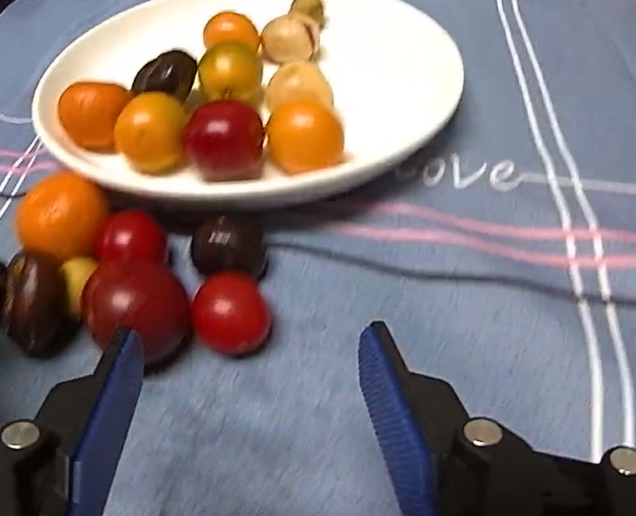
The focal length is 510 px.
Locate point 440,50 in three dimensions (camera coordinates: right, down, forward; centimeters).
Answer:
(7.7, -12.3, 28.5)

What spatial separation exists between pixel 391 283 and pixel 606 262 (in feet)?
0.33

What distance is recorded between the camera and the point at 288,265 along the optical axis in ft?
0.70

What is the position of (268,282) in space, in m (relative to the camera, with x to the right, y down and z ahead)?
(-0.020, 0.010, 0.208)

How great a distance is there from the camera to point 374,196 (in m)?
0.24

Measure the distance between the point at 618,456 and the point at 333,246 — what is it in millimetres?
158

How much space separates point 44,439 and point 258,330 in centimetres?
11.0

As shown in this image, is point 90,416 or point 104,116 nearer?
point 90,416

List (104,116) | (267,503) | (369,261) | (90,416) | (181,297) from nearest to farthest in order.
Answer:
(90,416) < (267,503) < (181,297) < (369,261) < (104,116)

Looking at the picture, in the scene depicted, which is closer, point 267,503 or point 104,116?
point 267,503

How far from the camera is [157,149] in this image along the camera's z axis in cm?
23.1

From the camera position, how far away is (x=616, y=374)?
6.66 inches

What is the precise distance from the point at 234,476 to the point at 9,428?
0.10 metres

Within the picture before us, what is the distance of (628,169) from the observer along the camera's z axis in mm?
238

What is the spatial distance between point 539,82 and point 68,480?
326 millimetres

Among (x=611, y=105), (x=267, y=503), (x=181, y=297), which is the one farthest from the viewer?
(x=611, y=105)

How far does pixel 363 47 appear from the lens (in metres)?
0.33

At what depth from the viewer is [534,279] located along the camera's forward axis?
0.20 meters

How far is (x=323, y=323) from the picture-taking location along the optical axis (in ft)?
0.64

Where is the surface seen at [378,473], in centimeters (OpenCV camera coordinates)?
(2.1, 7.1, 15.7)

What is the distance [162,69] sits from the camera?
252 millimetres

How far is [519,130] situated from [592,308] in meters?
0.12

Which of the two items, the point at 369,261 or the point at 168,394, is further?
the point at 369,261
